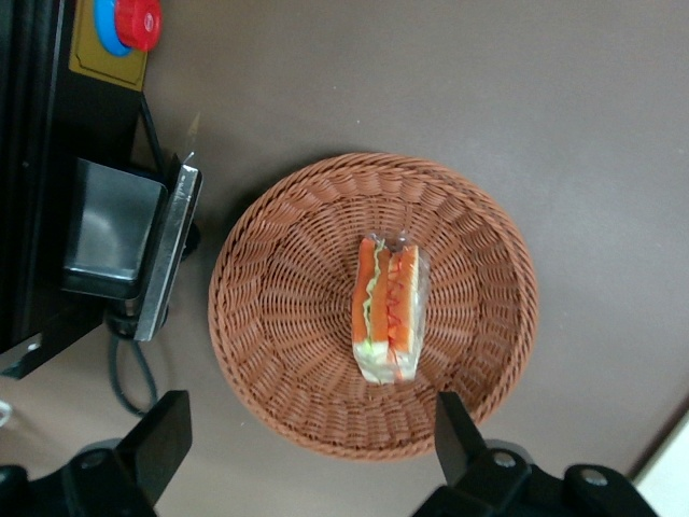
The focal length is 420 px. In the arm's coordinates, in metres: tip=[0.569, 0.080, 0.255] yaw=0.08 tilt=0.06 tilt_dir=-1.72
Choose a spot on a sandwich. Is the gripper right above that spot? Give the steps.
Sandwich: pixel (388, 310)
Where the gripper would land: (336, 262)
Offset right in the image ≈ 0.041 m
Offset up in the image ≈ -0.017 m
Image right, in the arm's axes = (cos(yaw), sin(yaw)) = (cos(0.08), sin(0.08)) = (0.997, 0.080)
Image up, in the arm's axes = (-sin(yaw), cos(yaw)) = (-0.080, 0.997)
Move = offset right × image right + offset up × image up = 0.041 × (0.997, 0.080) + (-0.017) × (-0.080, 0.997) = (0.042, -0.014) m
Goal = tip + move = (0.569, 0.080) + (0.042, -0.014) = (0.611, 0.066) m
Length of the move = √(0.042² + (-0.014)²) = 0.044 m
Lined up (within 0.02 m)? 0.044 ≥ 0.02, so no
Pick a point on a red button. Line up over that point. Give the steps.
Red button: pixel (136, 19)
Where the gripper would land: (336, 262)
Offset right in the image ≈ -0.132 m
Offset up in the image ≈ 0.189 m
Image right, in the arm's axes = (cos(yaw), sin(yaw)) = (cos(0.08), sin(0.08)) = (0.997, 0.080)
Image up, in the arm's axes = (-sin(yaw), cos(yaw)) = (-0.080, 0.997)
Move = offset right × image right + offset up × image up = -0.132 × (0.997, 0.080) + 0.189 × (-0.080, 0.997) = (-0.147, 0.178) m
Goal = tip + move = (0.569, 0.080) + (-0.147, 0.178) = (0.422, 0.258) m
Length of the move = √((-0.147)² + 0.178²) = 0.231 m
Lined up to begin with (within 0.02 m)? 0.231 ≥ 0.02, so no
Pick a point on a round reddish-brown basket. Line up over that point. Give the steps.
Round reddish-brown basket: pixel (280, 323)
Where the gripper would land: (336, 262)
Offset right in the image ≈ -0.058 m
Offset up in the image ≈ -0.064 m
Image right, in the arm's axes = (cos(yaw), sin(yaw)) = (cos(0.08), sin(0.08)) = (0.997, 0.080)
Image up, in the arm's axes = (-sin(yaw), cos(yaw)) = (-0.080, 0.997)
Move = offset right × image right + offset up × image up = -0.058 × (0.997, 0.080) + (-0.064) × (-0.080, 0.997) = (-0.053, -0.068) m
Goal = tip + move = (0.569, 0.080) + (-0.053, -0.068) = (0.516, 0.012) m
Length of the move = √((-0.053)² + (-0.068)²) = 0.086 m
Lined up to begin with (within 0.02 m)? 0.086 ≥ 0.02, so no
